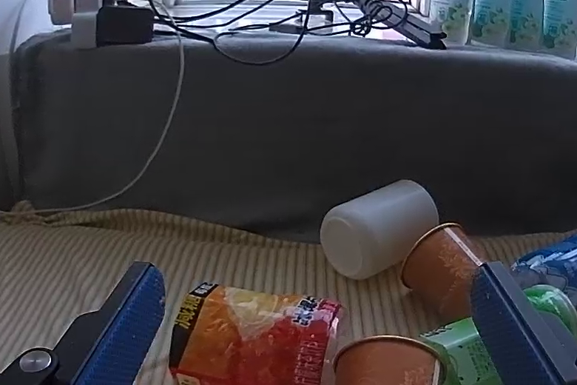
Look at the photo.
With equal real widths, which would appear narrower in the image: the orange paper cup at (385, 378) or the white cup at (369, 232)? The white cup.
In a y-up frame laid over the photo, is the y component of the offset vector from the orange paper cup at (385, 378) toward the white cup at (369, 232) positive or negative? Positive.
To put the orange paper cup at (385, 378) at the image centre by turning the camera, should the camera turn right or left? Right.
